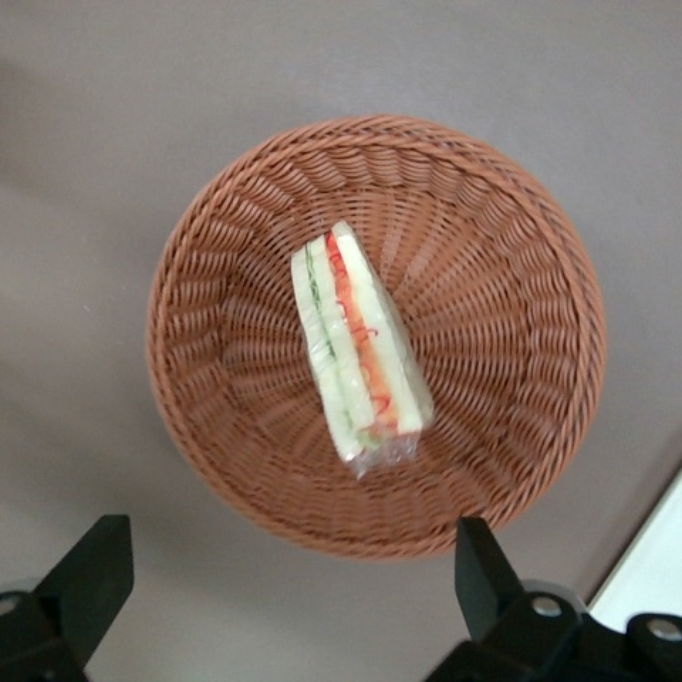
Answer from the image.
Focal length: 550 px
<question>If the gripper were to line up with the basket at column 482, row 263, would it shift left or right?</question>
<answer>right</answer>
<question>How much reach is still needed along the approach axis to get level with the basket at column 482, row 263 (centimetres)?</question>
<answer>21.9 cm</answer>
